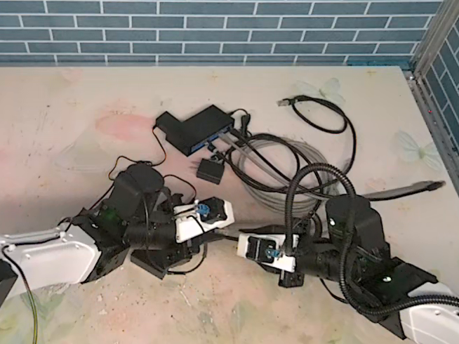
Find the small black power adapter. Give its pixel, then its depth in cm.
(210, 170), 103.7 cm
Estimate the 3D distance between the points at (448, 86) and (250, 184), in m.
0.546
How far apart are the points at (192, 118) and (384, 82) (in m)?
0.497
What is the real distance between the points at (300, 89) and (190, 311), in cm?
58.1
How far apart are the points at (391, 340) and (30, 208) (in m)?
0.682
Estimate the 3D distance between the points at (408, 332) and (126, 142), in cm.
64.2
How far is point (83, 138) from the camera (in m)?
1.110
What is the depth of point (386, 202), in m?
0.993
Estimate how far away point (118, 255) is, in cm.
69.1
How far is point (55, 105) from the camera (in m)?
1.163
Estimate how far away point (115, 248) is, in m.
0.685
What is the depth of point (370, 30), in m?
1.203
